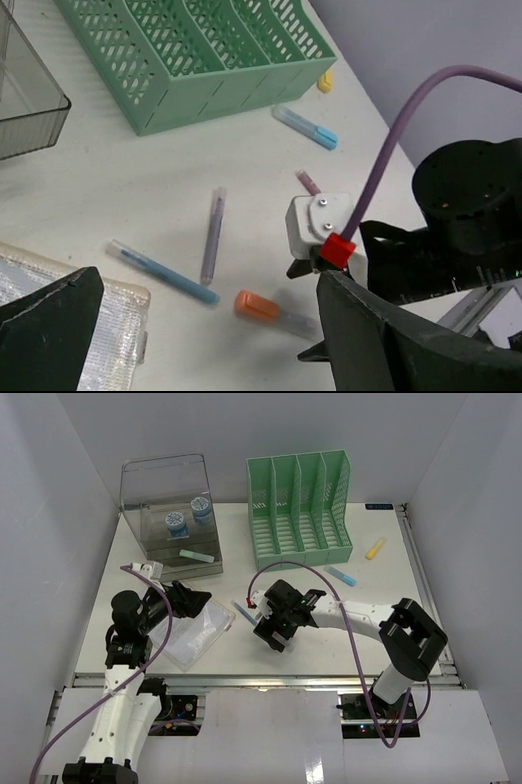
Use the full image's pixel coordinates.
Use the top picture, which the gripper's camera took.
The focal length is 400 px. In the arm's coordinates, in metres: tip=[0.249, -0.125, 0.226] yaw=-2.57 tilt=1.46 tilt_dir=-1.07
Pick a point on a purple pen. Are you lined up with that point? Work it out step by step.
Purple pen: pixel (212, 235)
Going straight down, the gripper lands at: (75, 380)
Error right in the image ≈ 0.111 m
Error up in the image ≈ 0.158 m
Image right, in the arm's axes = (cos(yaw), sin(yaw)) = (cos(-2.57), sin(-2.57)) = (-0.841, -0.541)
Image up, in the arm's axes = (-sin(yaw), cos(yaw)) = (0.541, -0.841)
Move = error right · image right + error up · image up = 0.111 · (-0.841, -0.541) + 0.158 · (0.541, -0.841) = (-0.008, -0.193) m
Goal = tip + move = (0.249, -0.125) + (-0.008, -0.193) = (0.241, -0.318) m
Length of the move = √((-0.008)² + (-0.193)²) = 0.193 m
Lined up (within 0.02 m)? 0.193 ≥ 0.02, so no
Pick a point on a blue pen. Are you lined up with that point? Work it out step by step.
Blue pen: pixel (165, 272)
Going straight down, the gripper lands at: (75, 380)
Error right in the image ≈ 0.061 m
Error up in the image ≈ 0.102 m
Image right, in the arm's axes = (cos(yaw), sin(yaw)) = (cos(-2.57), sin(-2.57)) = (-0.841, -0.541)
Image up, in the arm's axes = (-sin(yaw), cos(yaw)) = (0.541, -0.841)
Move = error right · image right + error up · image up = 0.061 · (-0.841, -0.541) + 0.102 · (0.541, -0.841) = (0.004, -0.119) m
Goal = tip + move = (0.249, -0.125) + (0.004, -0.119) = (0.253, -0.244) m
Length of the move = √(0.004² + (-0.119)²) = 0.119 m
Lined up (within 0.02 m)? 0.119 ≥ 0.02, so no
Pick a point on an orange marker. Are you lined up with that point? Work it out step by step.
Orange marker: pixel (260, 306)
Going straight down, the gripper lands at: (75, 380)
Error right in the image ≈ 0.166 m
Error up in the image ≈ 0.087 m
Image right, in the arm's axes = (cos(yaw), sin(yaw)) = (cos(-2.57), sin(-2.57)) = (-0.841, -0.541)
Image up, in the arm's axes = (-sin(yaw), cos(yaw)) = (0.541, -0.841)
Move = error right · image right + error up · image up = 0.166 · (-0.841, -0.541) + 0.087 · (0.541, -0.841) = (-0.093, -0.163) m
Goal = tip + move = (0.249, -0.125) + (-0.093, -0.163) = (0.156, -0.288) m
Length of the move = √((-0.093)² + (-0.163)²) = 0.188 m
Lined up (within 0.02 m)? 0.188 ≥ 0.02, so no
